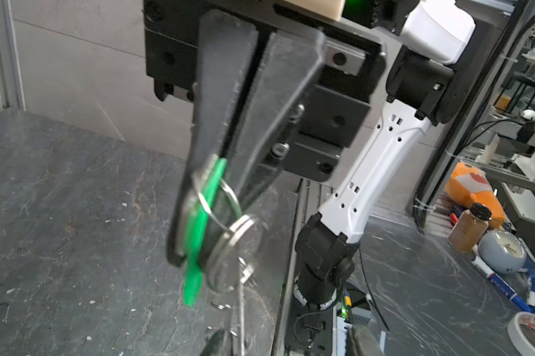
The green-tagged key is located 3.7 cm from the end effector's fingertips.
Seen from the wrist camera, the green tag is offset from the fingertips by 2.8 cm left.
In the gripper frame, the vertical correction needed to align with the green tag is 1.1 cm up.
